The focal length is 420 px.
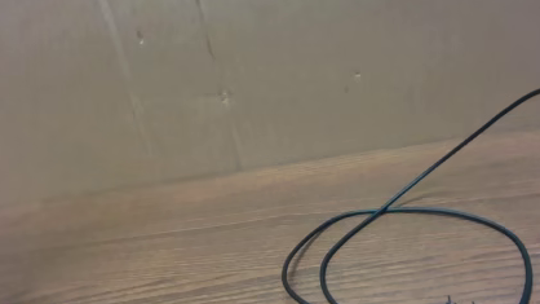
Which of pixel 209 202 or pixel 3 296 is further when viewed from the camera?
pixel 209 202

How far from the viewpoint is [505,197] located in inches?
17.64

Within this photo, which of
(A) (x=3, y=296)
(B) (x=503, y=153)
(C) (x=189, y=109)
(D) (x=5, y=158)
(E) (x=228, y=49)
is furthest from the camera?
(D) (x=5, y=158)

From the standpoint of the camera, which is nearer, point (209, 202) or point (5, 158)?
point (209, 202)

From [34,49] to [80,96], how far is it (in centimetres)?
9.4

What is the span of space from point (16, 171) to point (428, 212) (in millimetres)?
671

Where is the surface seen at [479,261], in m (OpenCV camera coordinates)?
(0.183, 0.096, 0.366)

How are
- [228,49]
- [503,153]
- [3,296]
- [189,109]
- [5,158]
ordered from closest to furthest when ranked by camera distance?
[3,296] → [503,153] → [228,49] → [189,109] → [5,158]

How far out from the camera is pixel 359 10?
55.2 cm

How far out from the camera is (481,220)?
1.371 feet

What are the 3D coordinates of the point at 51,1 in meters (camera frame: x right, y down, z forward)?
(-0.312, -0.213, 0.597)

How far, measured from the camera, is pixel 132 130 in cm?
65.5

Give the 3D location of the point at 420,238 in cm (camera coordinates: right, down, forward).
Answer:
(14.8, 8.6, 41.3)

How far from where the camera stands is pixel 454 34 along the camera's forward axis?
54.9cm

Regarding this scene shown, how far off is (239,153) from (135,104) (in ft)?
0.579

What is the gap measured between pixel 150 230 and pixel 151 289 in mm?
128

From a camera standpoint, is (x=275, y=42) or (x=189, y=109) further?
(x=189, y=109)

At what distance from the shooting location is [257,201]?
55.5cm

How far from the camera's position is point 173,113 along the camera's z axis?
63.6 centimetres

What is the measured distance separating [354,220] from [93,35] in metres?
0.449

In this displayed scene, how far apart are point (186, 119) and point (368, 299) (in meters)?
0.397

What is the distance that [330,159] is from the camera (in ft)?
2.062

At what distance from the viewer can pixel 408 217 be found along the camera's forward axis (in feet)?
1.475
